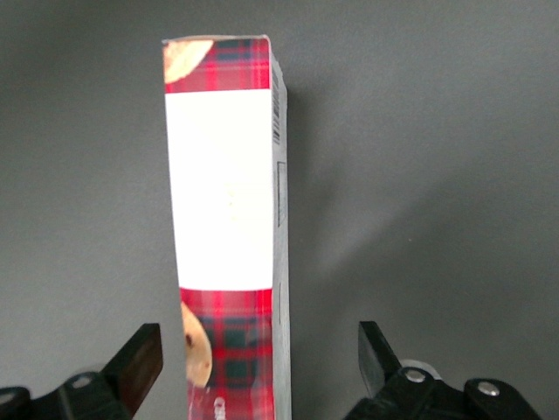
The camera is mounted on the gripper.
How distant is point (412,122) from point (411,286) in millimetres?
I get 100 millimetres.
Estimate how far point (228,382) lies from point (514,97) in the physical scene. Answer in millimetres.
That's roughly 209 millimetres.
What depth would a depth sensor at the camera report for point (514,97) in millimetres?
Roughly 189 millimetres from the viewpoint.
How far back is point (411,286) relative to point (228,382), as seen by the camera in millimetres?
76 millimetres, approximately.
